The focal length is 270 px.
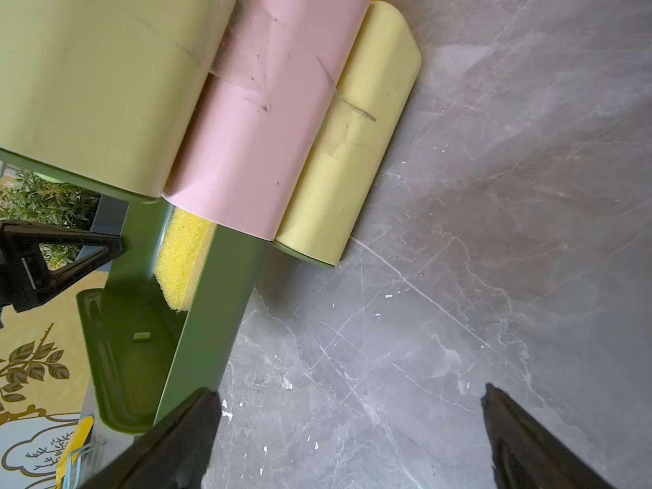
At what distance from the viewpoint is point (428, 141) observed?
23.8 centimetres

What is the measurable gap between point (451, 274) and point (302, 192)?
0.123 m

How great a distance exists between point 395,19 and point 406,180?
4.52 inches

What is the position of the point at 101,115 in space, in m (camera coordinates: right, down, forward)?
(-0.091, -0.049, 0.118)

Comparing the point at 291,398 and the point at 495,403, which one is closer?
the point at 495,403

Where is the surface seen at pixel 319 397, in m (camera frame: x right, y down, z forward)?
(-0.005, 0.125, 0.240)

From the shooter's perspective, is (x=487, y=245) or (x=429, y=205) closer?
(x=487, y=245)

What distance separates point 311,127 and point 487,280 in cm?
15.6

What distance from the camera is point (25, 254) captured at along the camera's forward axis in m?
0.233

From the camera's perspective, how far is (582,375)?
138 mm

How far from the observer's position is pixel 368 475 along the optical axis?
19.6 cm

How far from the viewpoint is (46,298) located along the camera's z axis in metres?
0.242

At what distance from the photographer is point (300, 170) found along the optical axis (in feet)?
0.655

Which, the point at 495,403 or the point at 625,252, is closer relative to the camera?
the point at 495,403

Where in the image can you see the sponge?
(183, 258)

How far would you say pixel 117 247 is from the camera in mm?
304

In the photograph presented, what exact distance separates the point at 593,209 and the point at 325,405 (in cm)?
23.1

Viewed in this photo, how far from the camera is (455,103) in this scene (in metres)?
0.230
